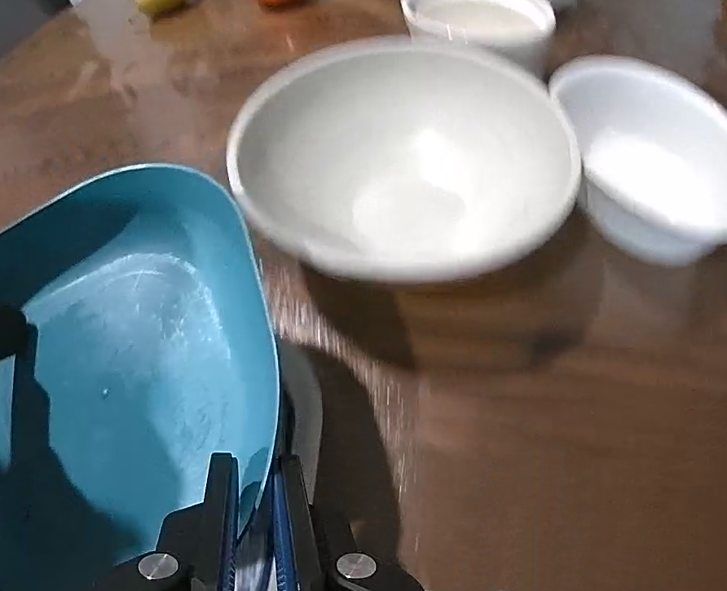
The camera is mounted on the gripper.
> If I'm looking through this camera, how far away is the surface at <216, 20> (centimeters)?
39.8
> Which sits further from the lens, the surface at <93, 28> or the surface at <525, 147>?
surface at <93, 28>
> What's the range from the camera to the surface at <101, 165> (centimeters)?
29.9
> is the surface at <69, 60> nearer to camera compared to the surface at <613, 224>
No.
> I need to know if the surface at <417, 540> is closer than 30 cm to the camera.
Yes.
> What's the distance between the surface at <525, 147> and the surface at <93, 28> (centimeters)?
50.3
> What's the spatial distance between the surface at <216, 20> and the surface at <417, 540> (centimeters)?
43.8
